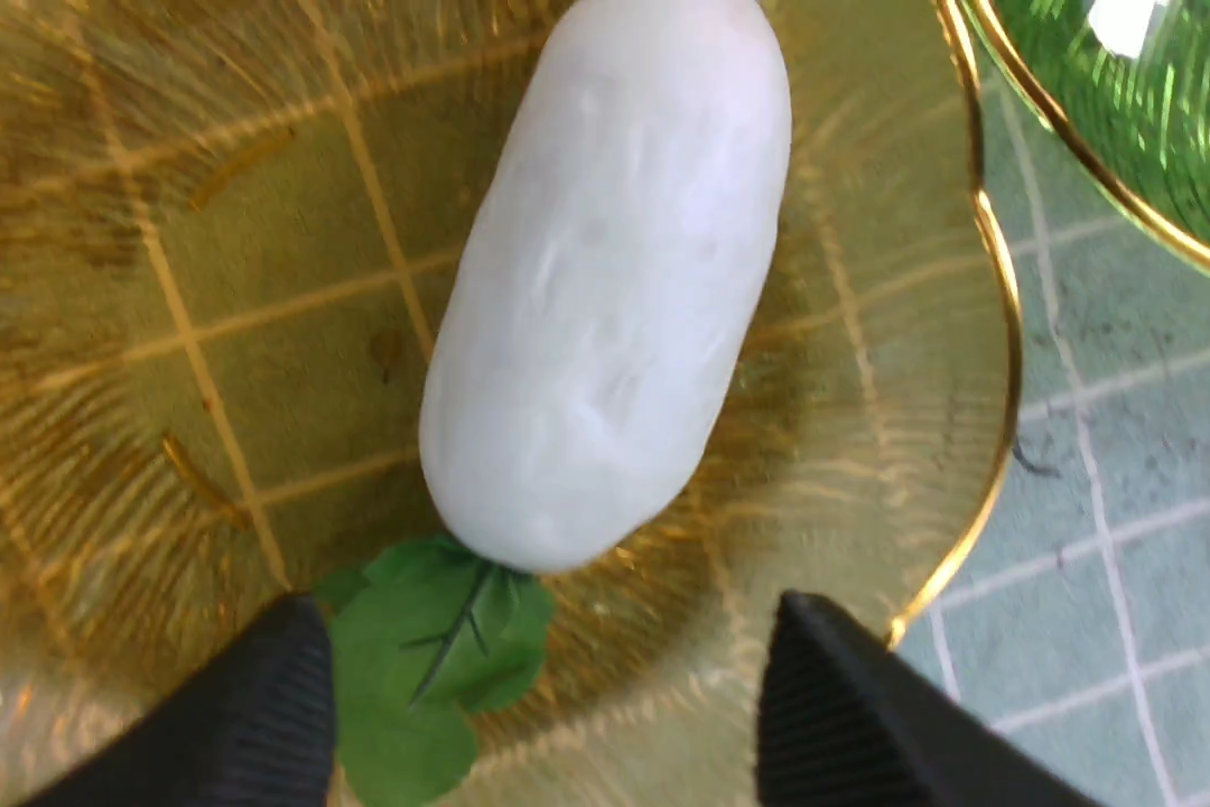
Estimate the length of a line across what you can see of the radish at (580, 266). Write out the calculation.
Actual size ≈ 5.4 cm
Edges: (472, 230), (748, 322)
Size in pixels = √((748 - 472)² + (322 - 230)²) = 291 px
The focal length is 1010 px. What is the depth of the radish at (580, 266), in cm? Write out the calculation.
Distance = focal length · actual size / size in pixels = 1010 · 5.4 / 291 = 18.7 cm
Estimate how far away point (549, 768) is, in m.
0.240
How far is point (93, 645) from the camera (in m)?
0.218
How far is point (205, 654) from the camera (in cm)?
22.4
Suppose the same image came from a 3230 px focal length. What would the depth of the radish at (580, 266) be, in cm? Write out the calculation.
Distance = focal length · actual size / size in pixels = 3230 · 5.4 / 291 = 59.9 cm
